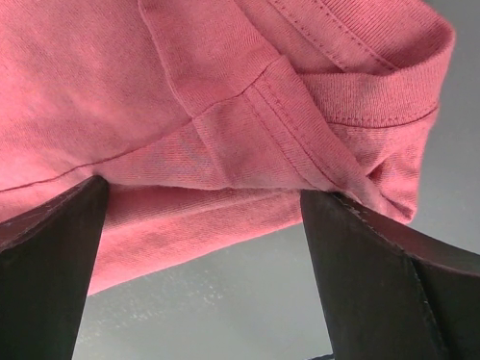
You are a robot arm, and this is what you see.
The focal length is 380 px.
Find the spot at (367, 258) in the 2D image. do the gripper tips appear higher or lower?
Higher
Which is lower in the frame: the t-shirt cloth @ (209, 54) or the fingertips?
The fingertips
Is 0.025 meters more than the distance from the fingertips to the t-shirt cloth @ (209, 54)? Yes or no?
No
